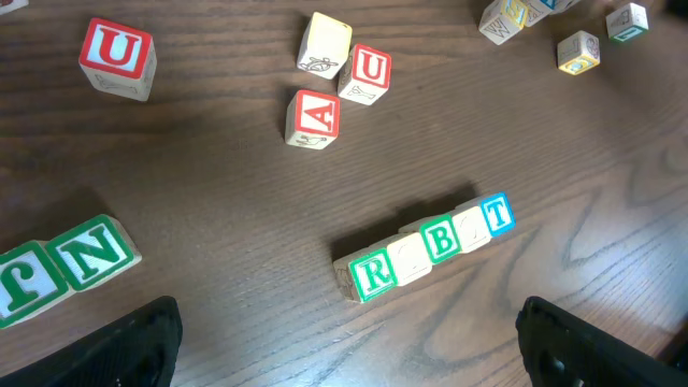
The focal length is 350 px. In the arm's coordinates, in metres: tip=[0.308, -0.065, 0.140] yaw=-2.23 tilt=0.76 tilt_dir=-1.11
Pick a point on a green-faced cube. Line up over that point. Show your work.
Green-faced cube: at (94, 252)
Where the gripper would land: (257, 289)
Gap right in the picture ≈ -0.087 m
Gap up in the picture ≈ 0.020 m
Picture right, in the arm's axes = (cos(yaw), sin(yaw)) = (cos(-2.23), sin(-2.23)) = (-0.612, -0.790)
Picture up, in the arm's axes = (-sin(yaw), cos(yaw)) = (0.790, -0.612)
Move = gap right * picture right + gap up * picture up = -0.087 * (-0.612, -0.790) + 0.020 * (0.790, -0.612) = (0.069, 0.056) m
Target = tip + move = (0.308, -0.065) + (0.069, 0.056) = (0.377, -0.009) m
Distance to move = sqrt(0.069^2 + 0.056^2) = 0.089 m
Lined up already (within 0.02 m)? 0.089 >= 0.02, so no
